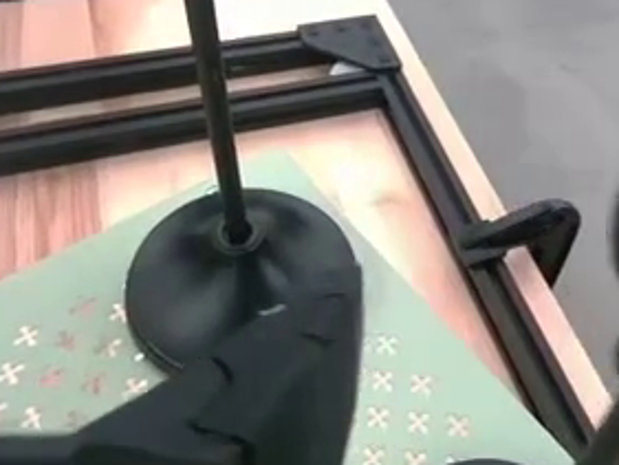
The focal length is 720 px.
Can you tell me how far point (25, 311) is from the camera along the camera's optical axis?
22.7 cm

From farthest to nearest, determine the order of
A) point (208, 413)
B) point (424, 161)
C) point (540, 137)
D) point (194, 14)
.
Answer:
point (540, 137) > point (424, 161) > point (194, 14) > point (208, 413)

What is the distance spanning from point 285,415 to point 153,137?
16.69 inches

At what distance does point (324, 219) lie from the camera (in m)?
0.23

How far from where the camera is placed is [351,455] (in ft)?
0.65

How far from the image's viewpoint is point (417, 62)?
52.0cm

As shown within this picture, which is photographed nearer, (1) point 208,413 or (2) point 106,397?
(1) point 208,413

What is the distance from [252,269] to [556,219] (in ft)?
0.80

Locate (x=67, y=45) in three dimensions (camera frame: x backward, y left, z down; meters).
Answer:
(-0.537, 0.171, -0.135)

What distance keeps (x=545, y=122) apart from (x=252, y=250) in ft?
5.35

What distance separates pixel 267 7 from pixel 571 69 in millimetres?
1486

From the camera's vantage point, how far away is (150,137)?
0.48 m

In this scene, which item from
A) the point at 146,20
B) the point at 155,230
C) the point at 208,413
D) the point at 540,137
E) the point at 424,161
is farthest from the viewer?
the point at 540,137

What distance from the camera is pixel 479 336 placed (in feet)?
1.26

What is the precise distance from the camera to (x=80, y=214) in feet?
1.47

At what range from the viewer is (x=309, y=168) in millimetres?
466

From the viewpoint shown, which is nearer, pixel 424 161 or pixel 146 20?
pixel 424 161

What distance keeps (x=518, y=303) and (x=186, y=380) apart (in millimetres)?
334

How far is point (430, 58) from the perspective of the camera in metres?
1.84

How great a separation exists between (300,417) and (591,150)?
1.72 metres

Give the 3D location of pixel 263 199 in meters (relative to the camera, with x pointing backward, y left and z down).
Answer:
(-0.229, 0.014, -0.011)

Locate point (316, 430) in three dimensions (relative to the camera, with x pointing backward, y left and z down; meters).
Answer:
(-0.084, -0.001, 0.022)

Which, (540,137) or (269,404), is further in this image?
(540,137)
